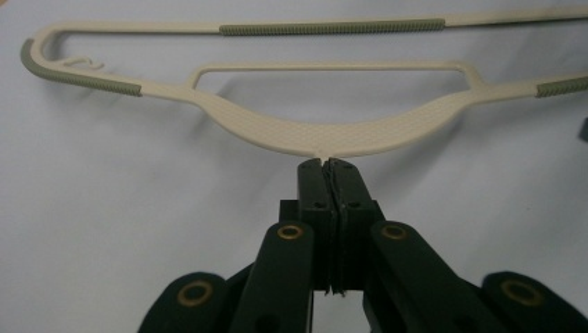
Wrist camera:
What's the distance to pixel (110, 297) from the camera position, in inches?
6.2 inches
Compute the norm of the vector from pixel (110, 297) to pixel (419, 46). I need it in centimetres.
23.5 centimetres
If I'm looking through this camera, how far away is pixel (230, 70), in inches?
7.9 inches
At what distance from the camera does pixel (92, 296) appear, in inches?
6.3 inches
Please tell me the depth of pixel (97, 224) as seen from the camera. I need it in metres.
0.173 metres
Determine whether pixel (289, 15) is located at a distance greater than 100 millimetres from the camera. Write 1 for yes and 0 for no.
1
